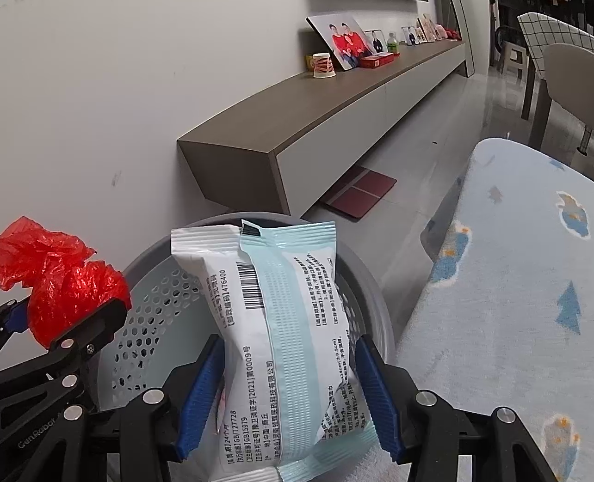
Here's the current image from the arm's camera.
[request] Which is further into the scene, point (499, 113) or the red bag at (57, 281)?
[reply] point (499, 113)
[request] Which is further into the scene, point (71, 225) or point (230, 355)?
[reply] point (71, 225)
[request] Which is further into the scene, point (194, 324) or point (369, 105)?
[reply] point (369, 105)
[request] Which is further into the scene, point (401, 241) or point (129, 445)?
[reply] point (401, 241)
